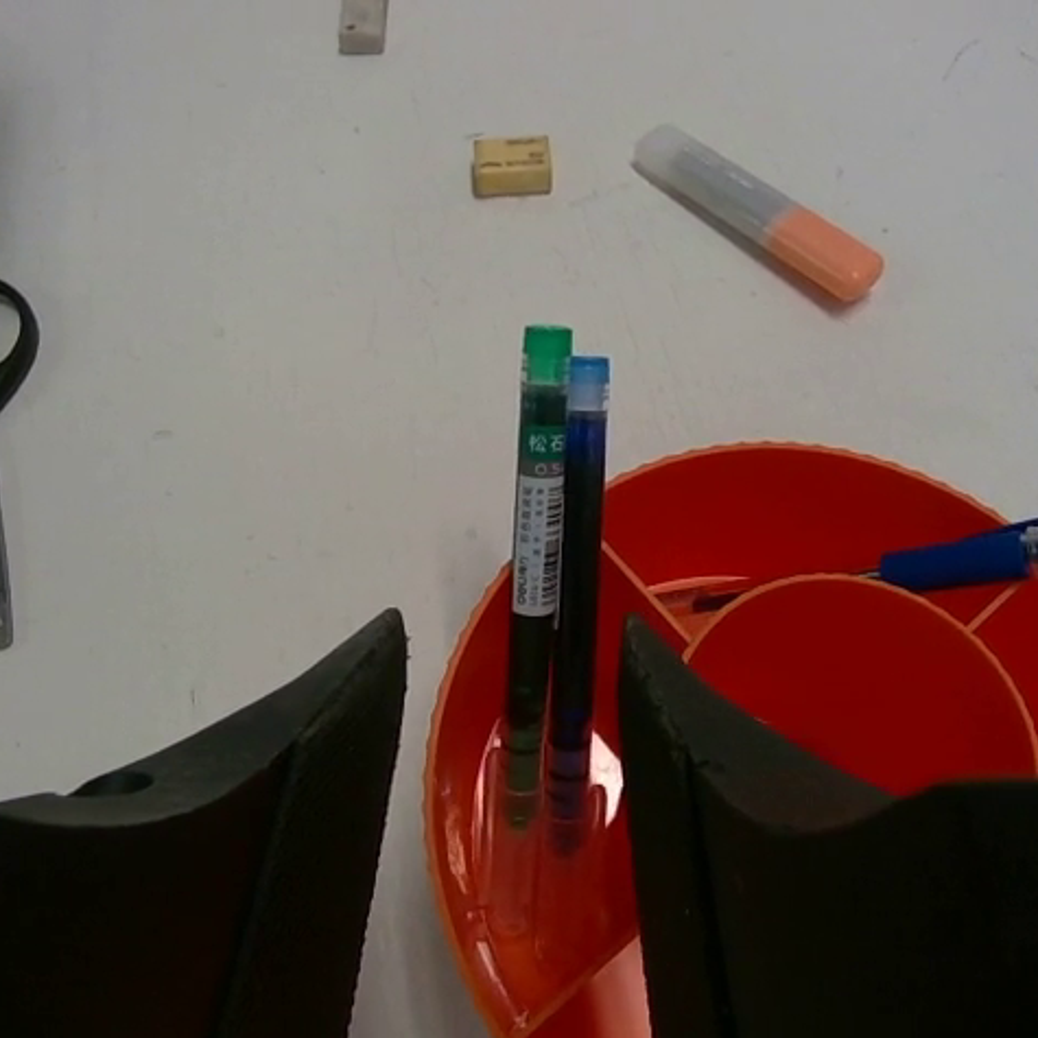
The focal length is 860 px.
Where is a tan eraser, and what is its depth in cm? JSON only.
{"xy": [508, 164], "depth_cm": 35.8}
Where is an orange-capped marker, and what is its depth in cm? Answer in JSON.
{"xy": [682, 164], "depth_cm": 35.8}
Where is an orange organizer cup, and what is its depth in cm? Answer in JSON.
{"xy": [945, 682], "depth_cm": 15.4}
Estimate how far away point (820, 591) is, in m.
0.162
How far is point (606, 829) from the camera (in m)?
0.191
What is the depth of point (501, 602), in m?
0.184
